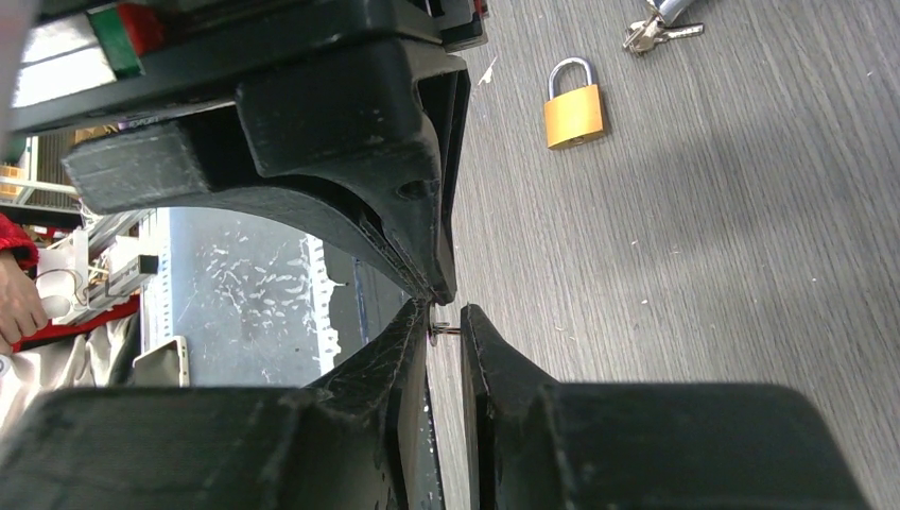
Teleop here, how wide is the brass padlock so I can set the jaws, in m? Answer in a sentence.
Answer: The real-world width of the brass padlock is close to 0.033 m.
